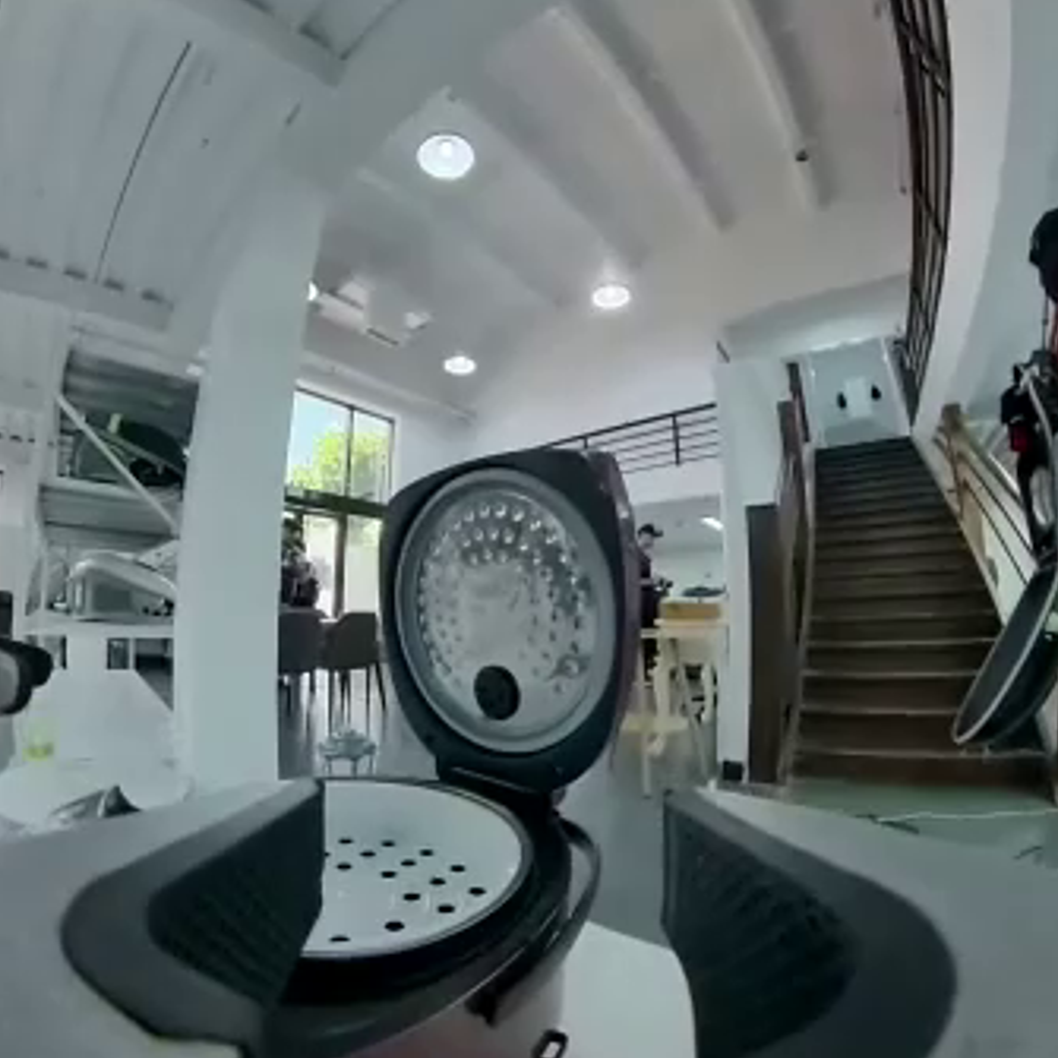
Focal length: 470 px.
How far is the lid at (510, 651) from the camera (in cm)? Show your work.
Actual size ~ 26.5 cm
Opposite edges: (510, 456), (510, 784)
Apparent size = 784 - 456 = 328 px
Depth = focal length * actual size / apparent size = 470 * 26.5 / 328 = 38.0 cm
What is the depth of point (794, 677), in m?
2.211
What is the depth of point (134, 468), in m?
1.283
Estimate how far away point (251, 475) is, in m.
1.305
